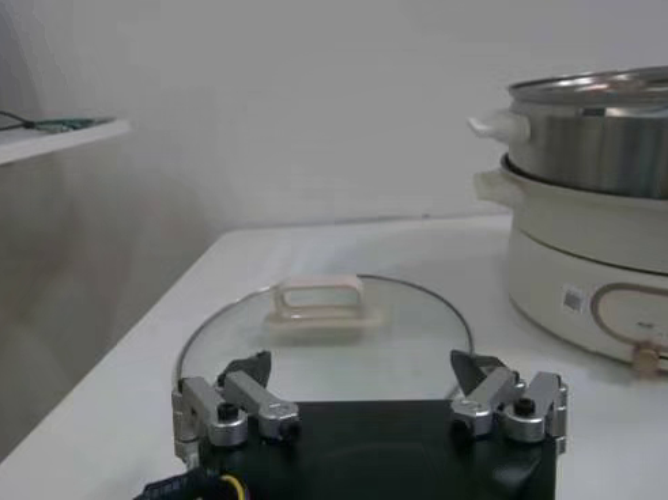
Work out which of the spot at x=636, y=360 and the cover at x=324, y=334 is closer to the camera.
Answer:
the spot at x=636, y=360
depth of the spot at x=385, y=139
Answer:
around 73.4cm
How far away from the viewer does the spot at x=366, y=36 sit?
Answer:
around 68.0cm
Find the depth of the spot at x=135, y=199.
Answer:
around 81.9cm
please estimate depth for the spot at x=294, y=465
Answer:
around 13.9cm
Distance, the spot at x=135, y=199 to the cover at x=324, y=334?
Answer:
around 53.7cm
